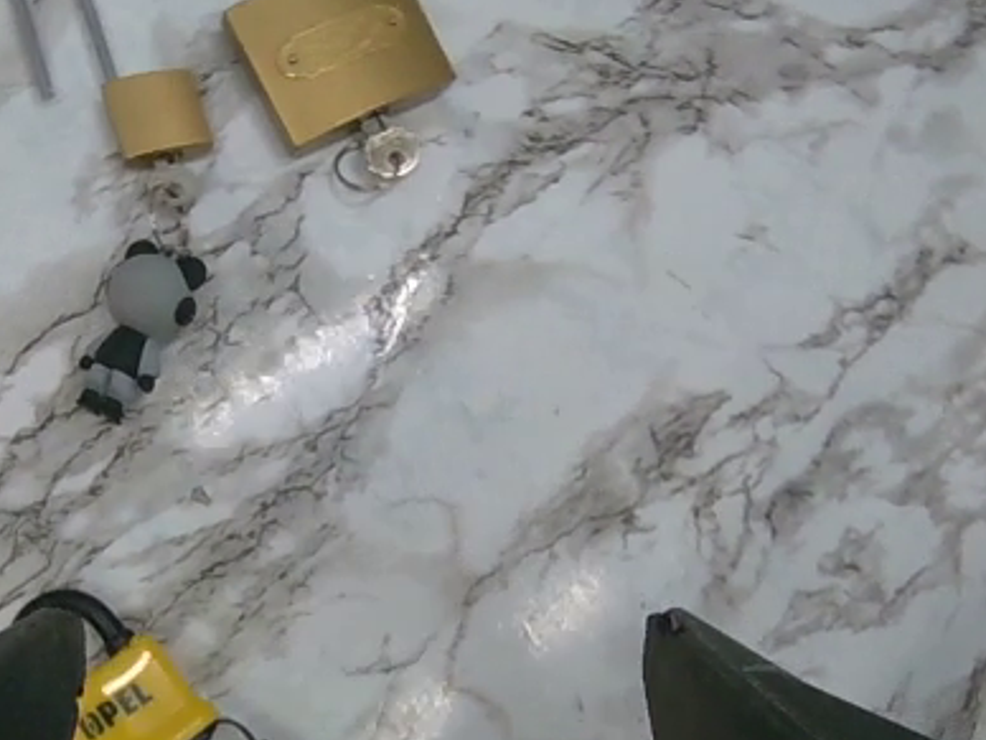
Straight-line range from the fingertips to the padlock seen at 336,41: twenty-six centimetres.
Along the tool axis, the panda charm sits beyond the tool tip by seventeen centimetres.
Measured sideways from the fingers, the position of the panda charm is seven centimetres to the left.
